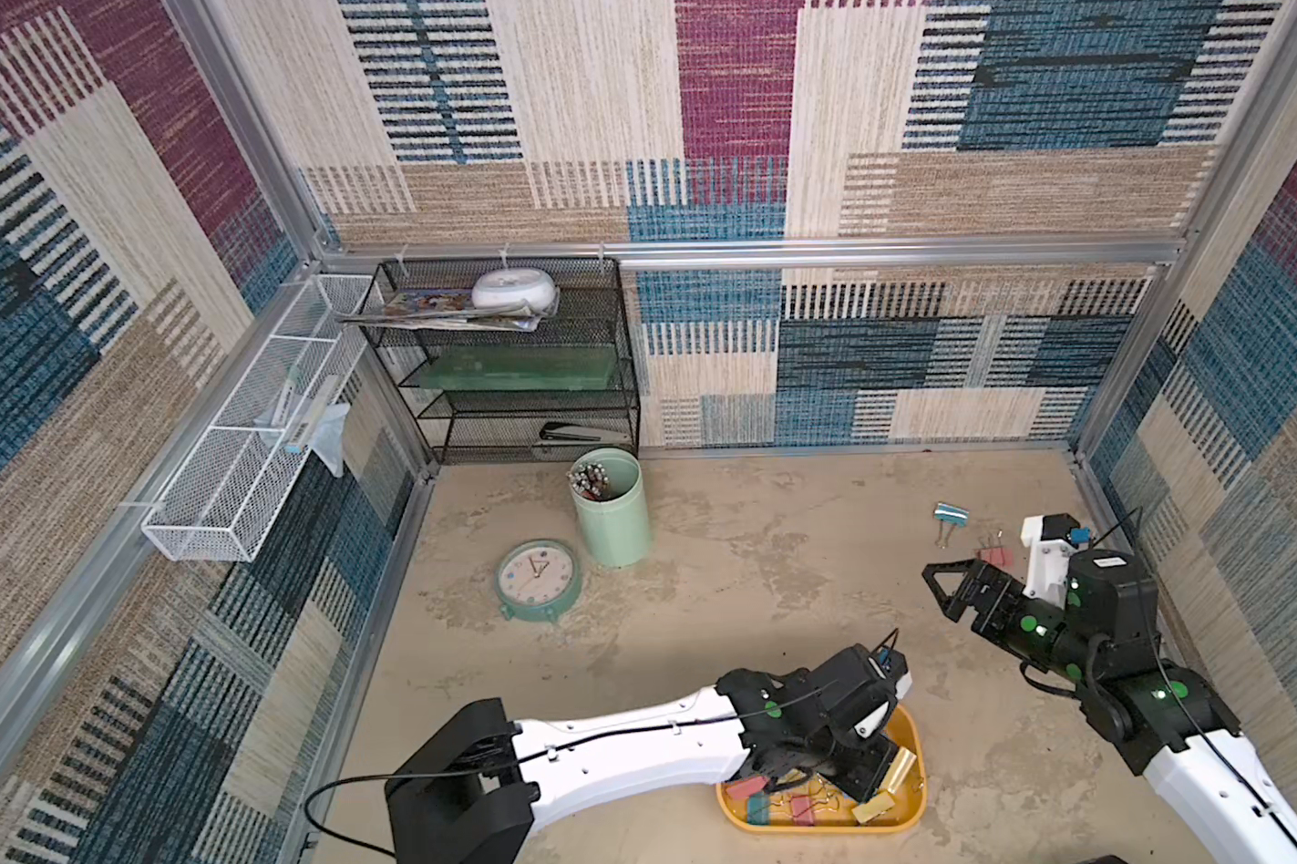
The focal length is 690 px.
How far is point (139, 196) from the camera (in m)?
0.673
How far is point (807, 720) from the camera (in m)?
0.603
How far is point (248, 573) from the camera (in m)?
0.817
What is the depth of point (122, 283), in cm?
65.4
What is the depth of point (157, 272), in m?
0.694
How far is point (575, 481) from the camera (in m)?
0.943
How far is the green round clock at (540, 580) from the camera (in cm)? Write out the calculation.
Physical span ≈ 12.9 cm
Edge pixels: (496, 580), (583, 580)
Apparent span = 583 - 496 = 87 px
Distance from the camera = focal length × physical span / apparent span = 690 × 12.9 / 87 = 102.3 cm
